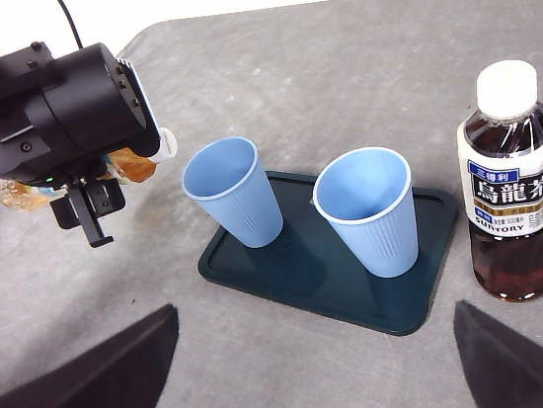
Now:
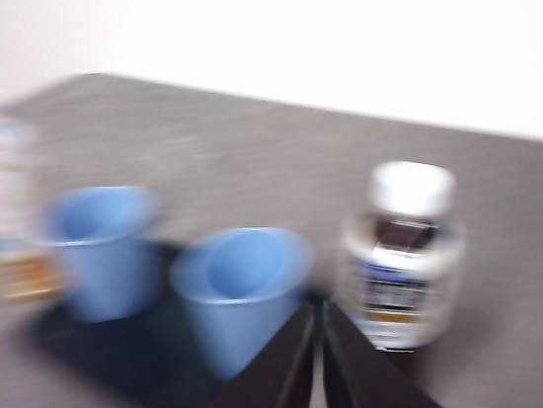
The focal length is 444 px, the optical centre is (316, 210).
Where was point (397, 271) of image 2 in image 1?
[510, 171]
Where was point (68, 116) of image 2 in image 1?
[155, 73]
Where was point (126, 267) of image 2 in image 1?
[255, 206]
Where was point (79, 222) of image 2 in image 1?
[206, 177]
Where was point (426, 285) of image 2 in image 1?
[535, 177]
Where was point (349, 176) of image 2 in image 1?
[435, 62]
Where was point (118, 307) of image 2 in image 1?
[257, 240]
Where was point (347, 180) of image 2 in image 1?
[432, 68]
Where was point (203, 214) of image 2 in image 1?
[302, 140]
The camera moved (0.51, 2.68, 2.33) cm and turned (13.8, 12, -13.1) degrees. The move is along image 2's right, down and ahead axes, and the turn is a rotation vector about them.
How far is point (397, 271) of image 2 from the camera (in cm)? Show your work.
In image 1: (510, 171)
Lens distortion: small
Without the rotation = (510, 171) rotated by (-13.8, -12, 13.1) degrees = (402, 310)
Disparity in y = 310 - 271 = 39 px
Pixels from centre = 310 - 210 = 100 px
Depth = (focal length × move down - pixels from centre × move ahead) / disparity = (444 × 2.68 - 100 × 2.33) / 39 = (1189.92 - 233) / 39 = 956.92 / 39 = 24.5 cm
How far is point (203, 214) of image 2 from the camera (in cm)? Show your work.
In image 1: (302, 140)
Lens distortion: small
Without the rotation = (302, 140) rotated by (-13.8, -12, 13.1) degrees = (212, 234)
Disparity in y = 234 - 214 = 20 px
Pixels from centre = 234 - 210 = 24 px
Depth = (focal length × move down - pixels from centre × move ahead) / disparity = (444 × 2.68 - 24 × 2.33) / 20 = (1189.92 - 55.92) / 20 = 1134 / 20 = 56.7 cm
